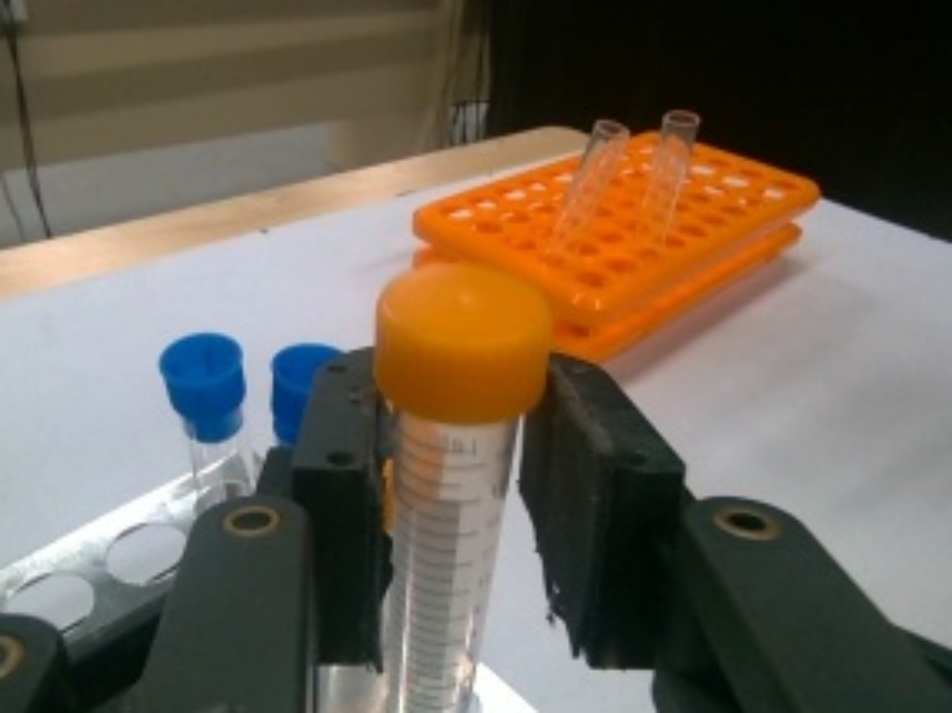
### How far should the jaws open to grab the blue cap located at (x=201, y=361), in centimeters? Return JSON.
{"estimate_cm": 1.5}

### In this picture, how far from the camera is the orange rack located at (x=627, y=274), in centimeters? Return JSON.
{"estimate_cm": 34.2}

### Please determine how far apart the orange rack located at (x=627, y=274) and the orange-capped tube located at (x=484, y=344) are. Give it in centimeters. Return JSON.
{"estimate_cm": 28.1}

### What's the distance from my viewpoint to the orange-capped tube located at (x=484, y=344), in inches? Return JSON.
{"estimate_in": 3.4}

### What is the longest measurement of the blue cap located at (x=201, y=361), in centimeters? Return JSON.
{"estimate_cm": 2.1}

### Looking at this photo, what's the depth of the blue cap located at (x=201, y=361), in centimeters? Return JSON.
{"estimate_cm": 14.3}

